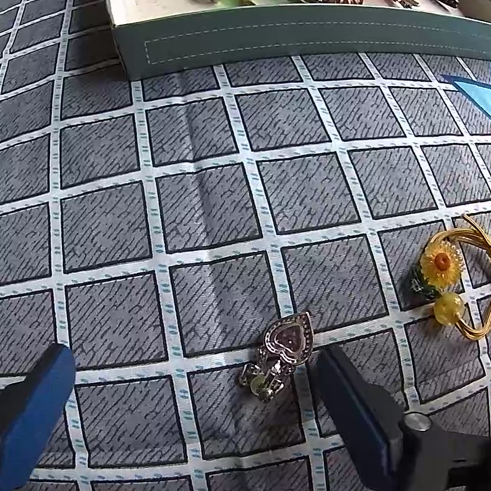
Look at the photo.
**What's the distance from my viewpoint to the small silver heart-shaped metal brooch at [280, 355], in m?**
0.12 meters

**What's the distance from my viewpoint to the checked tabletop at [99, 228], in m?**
0.14 meters

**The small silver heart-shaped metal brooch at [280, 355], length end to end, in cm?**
4 centimeters

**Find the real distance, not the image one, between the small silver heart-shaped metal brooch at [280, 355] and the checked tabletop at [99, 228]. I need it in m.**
0.09 meters

